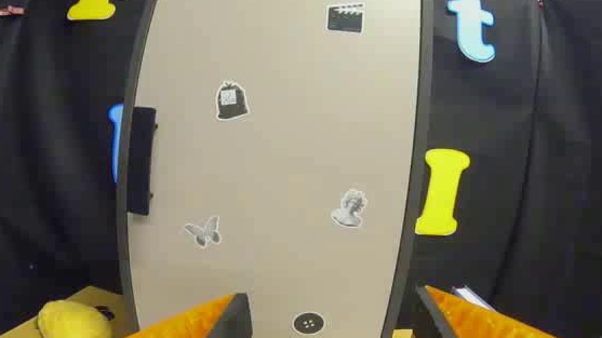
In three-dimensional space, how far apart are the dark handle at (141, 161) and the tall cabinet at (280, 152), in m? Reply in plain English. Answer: Around 0.160 metres, point to point.
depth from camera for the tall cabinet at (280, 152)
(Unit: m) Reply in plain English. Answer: Maybe 0.383 metres.
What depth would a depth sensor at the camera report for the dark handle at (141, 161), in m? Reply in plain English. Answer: I'd say 0.364 metres.
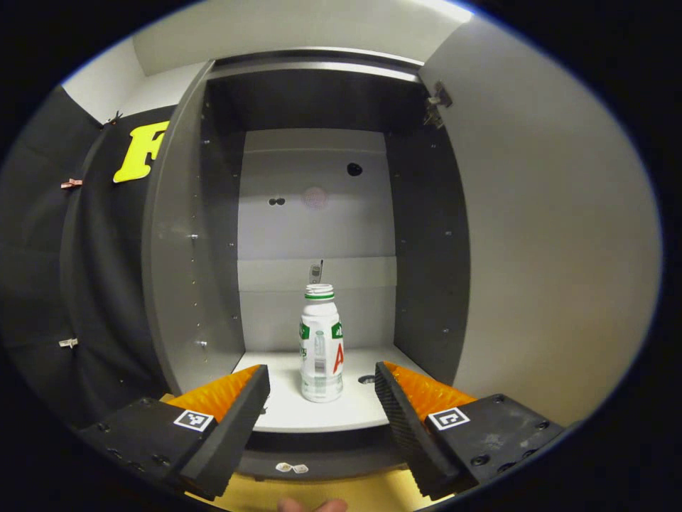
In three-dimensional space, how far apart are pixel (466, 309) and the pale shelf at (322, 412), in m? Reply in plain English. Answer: Around 0.259 metres, point to point.
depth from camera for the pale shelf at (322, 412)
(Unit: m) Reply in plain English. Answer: Maybe 0.253 metres.
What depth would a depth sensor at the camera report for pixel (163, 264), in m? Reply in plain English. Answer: I'd say 0.185 metres.
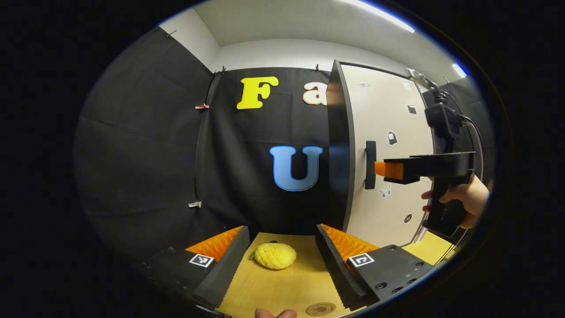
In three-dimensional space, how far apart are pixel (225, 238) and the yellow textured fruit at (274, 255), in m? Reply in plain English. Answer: Around 0.523 metres, point to point.
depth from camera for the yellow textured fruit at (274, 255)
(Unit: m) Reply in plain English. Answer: Maybe 0.475 metres.
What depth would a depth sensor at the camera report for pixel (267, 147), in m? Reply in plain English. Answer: I'd say 0.874 metres.
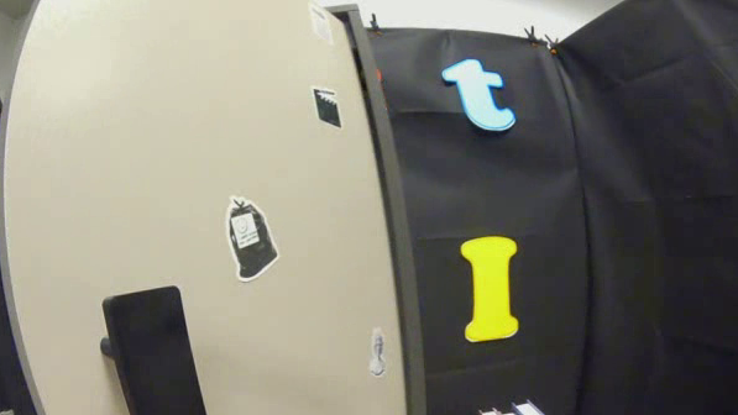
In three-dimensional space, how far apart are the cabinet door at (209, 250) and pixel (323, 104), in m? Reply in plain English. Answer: Around 0.197 metres, point to point.
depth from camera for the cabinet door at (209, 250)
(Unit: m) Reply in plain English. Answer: Maybe 0.191 metres.
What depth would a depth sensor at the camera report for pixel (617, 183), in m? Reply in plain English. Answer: I'd say 0.892 metres.
